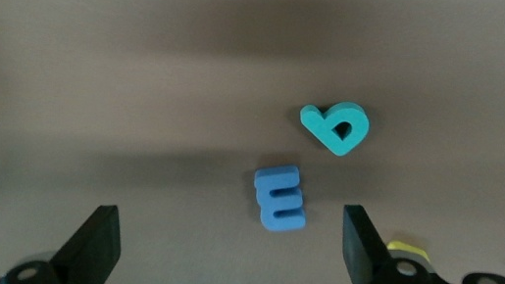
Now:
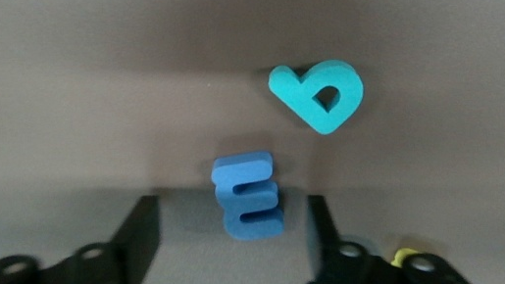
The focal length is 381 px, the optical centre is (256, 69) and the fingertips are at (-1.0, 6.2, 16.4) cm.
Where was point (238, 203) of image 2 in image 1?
[272, 203]
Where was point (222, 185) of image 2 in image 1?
[261, 190]
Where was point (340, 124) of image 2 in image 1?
[351, 149]
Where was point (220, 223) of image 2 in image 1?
[257, 217]
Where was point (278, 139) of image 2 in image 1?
[305, 157]
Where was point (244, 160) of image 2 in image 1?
[278, 172]
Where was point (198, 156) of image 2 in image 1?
[243, 167]
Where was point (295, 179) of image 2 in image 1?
[316, 186]
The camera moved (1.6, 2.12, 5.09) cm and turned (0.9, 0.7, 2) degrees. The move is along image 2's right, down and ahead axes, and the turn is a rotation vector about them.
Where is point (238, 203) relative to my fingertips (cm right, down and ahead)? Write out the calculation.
Match in image 1: (272, 203)
Lens distortion: small
Without the rotation = (272, 203) rotated by (-0.9, -0.7, -2) degrees = (272, 209)
Disparity in x = 272 - 238 = 34 px
Pixels from centre = 272 - 256 = 16 px
Depth = (focal length * move right - pixels from centre * move ahead) / disparity = (381 * 1.6 - 16 * 5.09) / 34 = (609.6 - 81.44) / 34 = 528.16 / 34 = 15.5 cm
Right of the camera = (x - centre x) * depth / focal length = (238 - 256) * 15.5 / 381 = -0.7 cm
Down from the camera = (y - centre y) * depth / focal length = (203 - 69) * 15.5 / 381 = 5.5 cm
Offset = (right, down, depth) - fingertips = (-0.7, 5.5, 15.5) - (-1.0, 6.2, 16.4) = (0.3, -0.7, -0.9) cm
Would the fingertips close on that exact spot? yes
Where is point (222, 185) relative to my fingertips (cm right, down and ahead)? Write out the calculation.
Match in image 1: (261, 190)
Lens distortion: small
Without the rotation = (261, 190) rotated by (-0.9, -0.7, -2) degrees = (261, 196)
Disparity in x = 261 - 222 = 39 px
Pixels from centre = 261 - 256 = 5 px
Depth = (focal length * move right - pixels from centre * move ahead) / disparity = (381 * 1.6 - 5 * 5.09) / 39 = (609.6 - 25.45) / 39 = 584.15 / 39 = 15.0 cm
Right of the camera = (x - centre x) * depth / focal length = (222 - 256) * 15.0 / 381 = -1.3 cm
Down from the camera = (y - centre y) * depth / focal length = (185 - 69) * 15.0 / 381 = 4.6 cm
Offset = (right, down, depth) - fingertips = (-1.3, 4.6, 15.0) - (-1.0, 6.2, 16.4) = (-0.3, -1.6, -1.4) cm
Would the fingertips close on that exact spot? maybe
